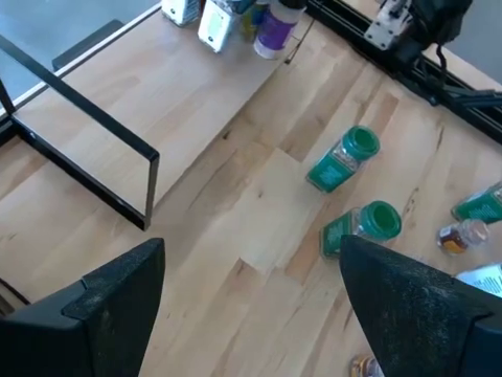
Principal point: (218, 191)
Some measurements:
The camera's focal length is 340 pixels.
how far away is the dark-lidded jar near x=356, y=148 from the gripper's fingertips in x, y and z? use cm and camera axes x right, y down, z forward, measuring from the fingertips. (15.8, -7.2, 30.1)
